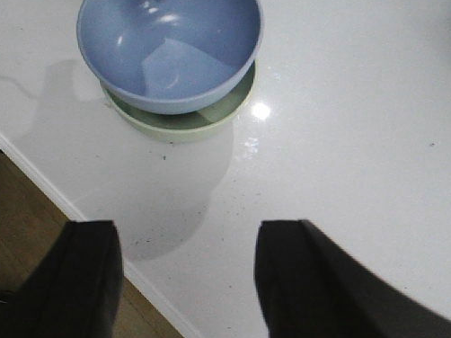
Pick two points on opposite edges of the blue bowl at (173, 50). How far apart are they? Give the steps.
Actual span: about 13.4 cm
Edge pixels: (86, 60), (260, 8)
Span in the image = sqrt((260 - 86)^2 + (60 - 8)^2) = 182 px
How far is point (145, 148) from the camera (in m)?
0.398
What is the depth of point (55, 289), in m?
0.087
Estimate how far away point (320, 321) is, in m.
0.079
